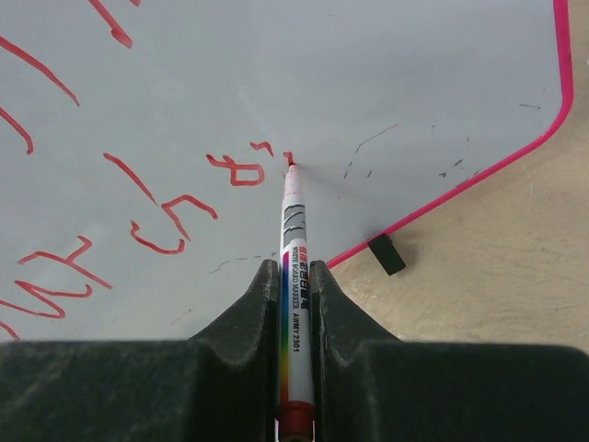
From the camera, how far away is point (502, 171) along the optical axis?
0.252m

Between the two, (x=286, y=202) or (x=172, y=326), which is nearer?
(x=286, y=202)

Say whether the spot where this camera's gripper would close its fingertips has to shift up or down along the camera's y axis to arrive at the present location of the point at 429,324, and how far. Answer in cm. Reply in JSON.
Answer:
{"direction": "down", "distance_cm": 3.7}

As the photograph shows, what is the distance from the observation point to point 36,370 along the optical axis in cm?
3.3

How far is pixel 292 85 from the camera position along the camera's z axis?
0.166m

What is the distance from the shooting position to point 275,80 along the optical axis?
0.534ft

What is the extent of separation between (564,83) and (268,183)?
15.0 centimetres

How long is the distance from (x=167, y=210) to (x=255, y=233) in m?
0.049

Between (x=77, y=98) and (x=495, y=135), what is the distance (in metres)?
0.194

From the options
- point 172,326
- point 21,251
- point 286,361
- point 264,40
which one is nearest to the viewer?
point 286,361

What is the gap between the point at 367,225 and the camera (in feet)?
0.773

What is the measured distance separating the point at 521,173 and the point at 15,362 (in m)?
0.274

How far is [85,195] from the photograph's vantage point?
18.7 centimetres

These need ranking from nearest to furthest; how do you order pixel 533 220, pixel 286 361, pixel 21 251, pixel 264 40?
1. pixel 286 361
2. pixel 264 40
3. pixel 21 251
4. pixel 533 220

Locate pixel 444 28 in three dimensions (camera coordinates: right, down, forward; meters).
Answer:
(0.060, -0.077, 0.158)

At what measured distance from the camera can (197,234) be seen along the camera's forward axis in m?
0.217

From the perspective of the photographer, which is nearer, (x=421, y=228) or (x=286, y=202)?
(x=286, y=202)

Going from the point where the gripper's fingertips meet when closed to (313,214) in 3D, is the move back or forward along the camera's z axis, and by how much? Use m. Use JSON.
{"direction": "forward", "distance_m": 0.074}

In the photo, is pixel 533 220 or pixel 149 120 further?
pixel 533 220

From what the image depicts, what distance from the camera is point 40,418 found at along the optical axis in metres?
0.030

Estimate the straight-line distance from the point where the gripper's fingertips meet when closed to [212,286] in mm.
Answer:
114

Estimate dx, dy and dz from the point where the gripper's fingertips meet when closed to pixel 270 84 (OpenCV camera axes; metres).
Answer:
(-0.010, -0.084, 0.016)

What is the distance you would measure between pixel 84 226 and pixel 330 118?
0.432ft

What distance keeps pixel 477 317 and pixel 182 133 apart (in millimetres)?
196

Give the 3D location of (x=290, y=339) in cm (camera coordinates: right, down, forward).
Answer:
(-0.1, 3.1, 10.5)

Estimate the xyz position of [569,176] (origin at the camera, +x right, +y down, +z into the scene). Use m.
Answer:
(0.165, -0.027, 0.236)

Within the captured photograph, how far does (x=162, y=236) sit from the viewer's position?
0.698ft
